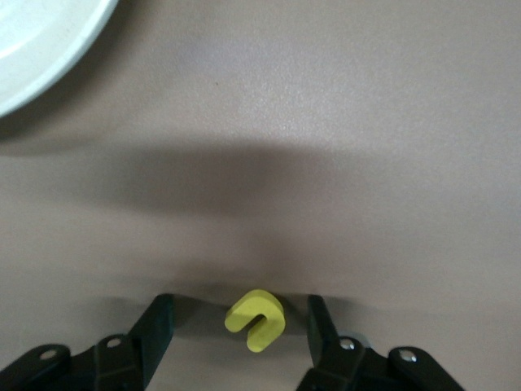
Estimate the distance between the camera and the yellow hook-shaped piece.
5.6 inches

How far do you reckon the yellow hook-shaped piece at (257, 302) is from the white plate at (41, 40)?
5.7 inches

